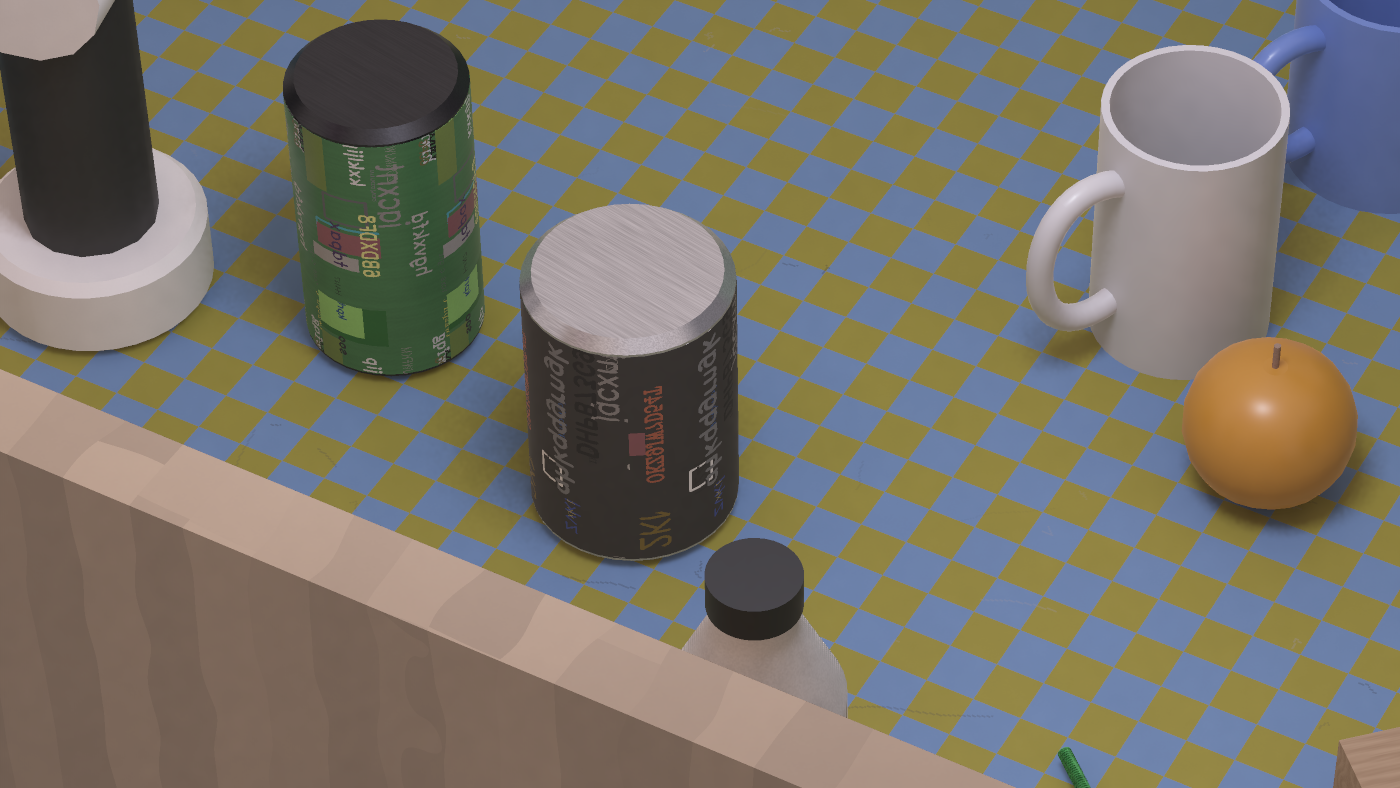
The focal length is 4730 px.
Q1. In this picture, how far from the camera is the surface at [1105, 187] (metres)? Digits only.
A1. 1.67

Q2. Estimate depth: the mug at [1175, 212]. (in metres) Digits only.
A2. 1.67

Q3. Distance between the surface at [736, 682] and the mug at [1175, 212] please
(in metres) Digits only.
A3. 0.75

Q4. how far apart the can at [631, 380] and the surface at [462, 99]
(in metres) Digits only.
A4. 0.13

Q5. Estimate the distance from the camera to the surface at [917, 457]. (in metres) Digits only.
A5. 1.70

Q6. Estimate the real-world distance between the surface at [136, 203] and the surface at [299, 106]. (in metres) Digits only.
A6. 0.10

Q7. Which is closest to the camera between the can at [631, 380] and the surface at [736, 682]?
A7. surface at [736, 682]

